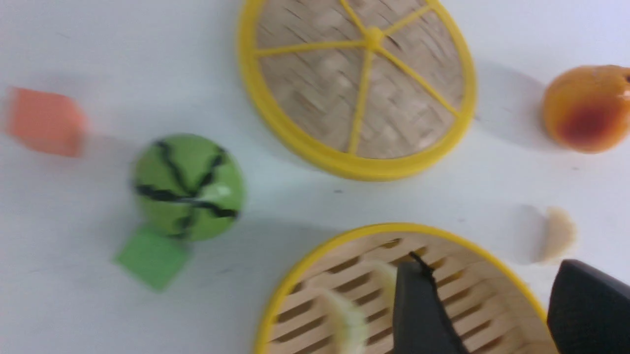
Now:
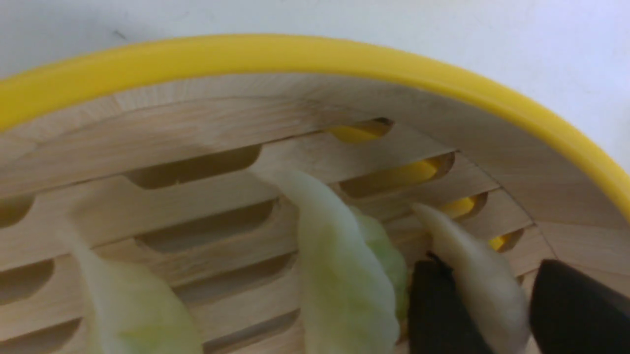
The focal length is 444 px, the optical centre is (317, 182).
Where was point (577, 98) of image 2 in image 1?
[489, 213]
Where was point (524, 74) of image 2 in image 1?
[459, 209]
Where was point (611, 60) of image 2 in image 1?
[504, 191]
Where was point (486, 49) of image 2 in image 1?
[438, 203]
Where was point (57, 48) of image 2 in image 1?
[281, 242]
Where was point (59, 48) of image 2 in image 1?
[282, 242]
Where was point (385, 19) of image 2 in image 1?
[391, 202]
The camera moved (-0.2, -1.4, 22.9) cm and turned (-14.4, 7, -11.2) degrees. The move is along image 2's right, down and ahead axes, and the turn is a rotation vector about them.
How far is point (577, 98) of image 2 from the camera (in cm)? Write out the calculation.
In image 1: (489, 213)
Lens distortion: small
Corrected for the turn = (489, 213) rotated by (14.4, -7, 11.2) degrees = (432, 129)
Parallax in x = 432 - 577 = -145 px
Pixels from centre = 432 - 317 = 115 px
Depth = (focal length × move right - pixels from centre × move ahead) / parallax = (444 × (-0.2) - 115 × 22.9) / (-145) = (-88.8 - 2633.5) / (-145) = -2722.3 / (-145) = 18.8 cm
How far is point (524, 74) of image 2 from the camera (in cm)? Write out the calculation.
In image 1: (459, 209)
Lens distortion: small
Corrected for the turn = (459, 209) rotated by (14.4, -7, 11.2) degrees = (405, 119)
Parallax in x = 405 - 524 = -119 px
Pixels from centre = 405 - 317 = 88 px
Depth = (focal length × move right - pixels from centre × move ahead) / parallax = (444 × (-0.2) - 88 × 22.9) / (-119) = (-88.8 - 2015.2) / (-119) = -2104 / (-119) = 17.7 cm
